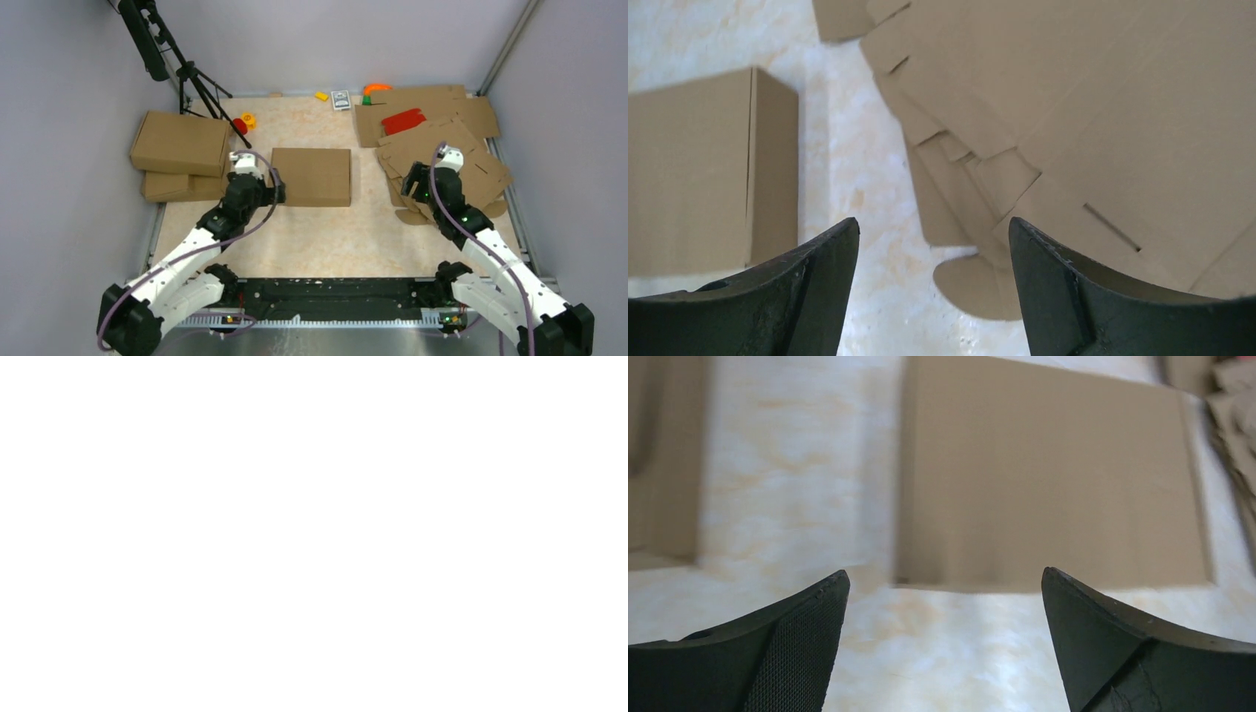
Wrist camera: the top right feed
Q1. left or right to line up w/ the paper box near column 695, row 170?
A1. left

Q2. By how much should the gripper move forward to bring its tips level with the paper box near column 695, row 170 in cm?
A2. 11.2cm

